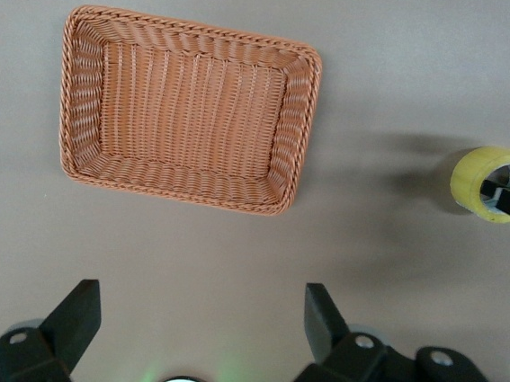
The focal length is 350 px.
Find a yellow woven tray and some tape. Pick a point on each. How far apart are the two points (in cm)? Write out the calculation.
Yellow woven tray: at (189, 111), depth ≈ 53.3 cm
Tape: at (480, 162), depth ≈ 52.1 cm
Gap in the image plane ≈ 44.7 cm
Depth gap = 53.3 - 52.1 = 1.2 cm
Total distance = sqrt(gap in the image plane^2 + depth gap^2) = sqrt(44.7^2 + 1.2^2) = 44.7 cm
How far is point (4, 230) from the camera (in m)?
0.60
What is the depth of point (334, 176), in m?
0.56
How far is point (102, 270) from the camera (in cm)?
61.4
